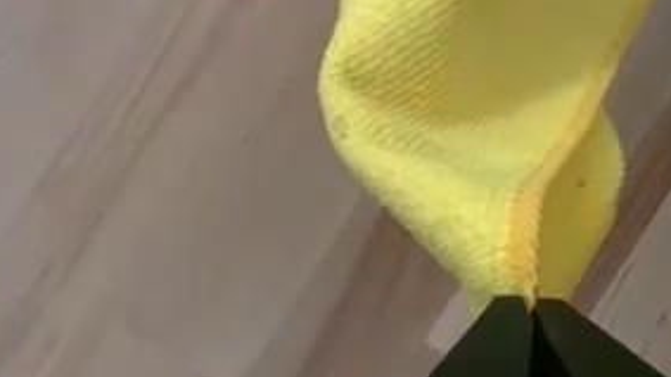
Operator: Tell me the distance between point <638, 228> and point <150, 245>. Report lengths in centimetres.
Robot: 17 cm or so.
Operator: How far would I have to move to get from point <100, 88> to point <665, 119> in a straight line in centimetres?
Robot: 19 cm
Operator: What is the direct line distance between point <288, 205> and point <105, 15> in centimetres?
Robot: Approximately 8 cm.
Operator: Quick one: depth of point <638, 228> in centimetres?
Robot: Point <638, 228> sits about 26 cm away.
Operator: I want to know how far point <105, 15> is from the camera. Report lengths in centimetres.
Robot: Estimated at 26 cm.
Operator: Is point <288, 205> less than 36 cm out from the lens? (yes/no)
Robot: Yes.
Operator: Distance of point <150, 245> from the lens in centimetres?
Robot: Point <150, 245> sits about 26 cm away.
